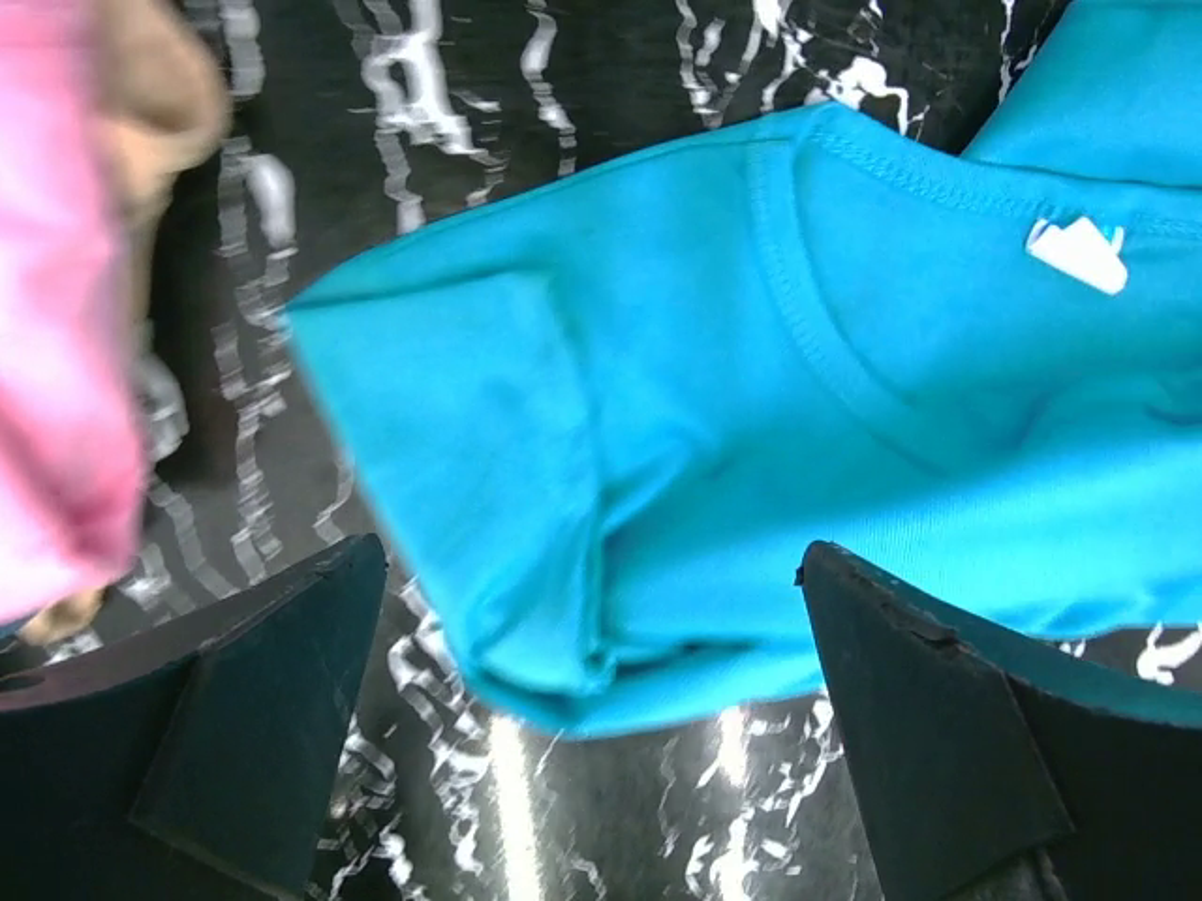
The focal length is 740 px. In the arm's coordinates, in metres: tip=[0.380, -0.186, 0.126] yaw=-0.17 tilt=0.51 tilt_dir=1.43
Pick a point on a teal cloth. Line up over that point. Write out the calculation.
Teal cloth: pixel (737, 346)
Spot straight below the gripper: (601, 409)
Offset right in the image ≈ 0.044 m
Offset up in the image ≈ 0.022 m
Image right, in the arm's axes = (cos(yaw), sin(yaw)) = (cos(-0.17), sin(-0.17)) = (0.986, -0.169)
Image up, in the arm's axes = (-sin(yaw), cos(yaw)) = (0.169, 0.986)
Move = offset right * image right + offset up * image up = 0.044 * (0.986, -0.169) + 0.022 * (0.169, 0.986) = (0.047, 0.014) m
New position = tip + move = (0.380, -0.186) + (0.047, 0.014) = (0.427, -0.172) m
Distance to move = sqrt(0.047^2 + 0.014^2) = 0.049 m
Lined up before moving (within 0.02 m)? 0.049 >= 0.02, so no
